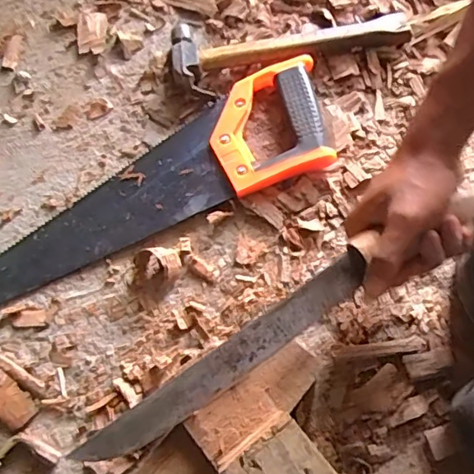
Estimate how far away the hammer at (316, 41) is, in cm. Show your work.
Edges: (171, 48), (410, 38)
Real size across the view ≈ 25.3 cm
Apparent size = √((410 − 171)² + (48 − 38)²) = 239 px
Focal length ≈ 530 px
Depth = focal length × real size ÷ apparent size = 530 × 25.3 ÷ 239 = 56.1 cm
